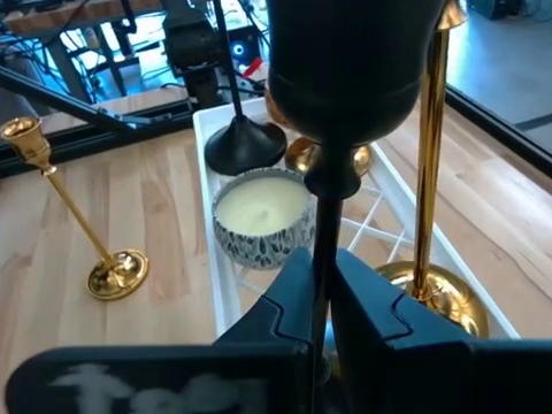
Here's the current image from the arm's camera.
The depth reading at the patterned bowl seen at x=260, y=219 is 0.2 m.
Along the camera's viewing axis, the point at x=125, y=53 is 2.9 m out.
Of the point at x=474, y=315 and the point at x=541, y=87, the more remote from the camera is the point at x=541, y=87.
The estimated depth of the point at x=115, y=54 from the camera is 3.0 m.
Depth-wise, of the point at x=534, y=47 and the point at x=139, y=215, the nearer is the point at x=139, y=215.
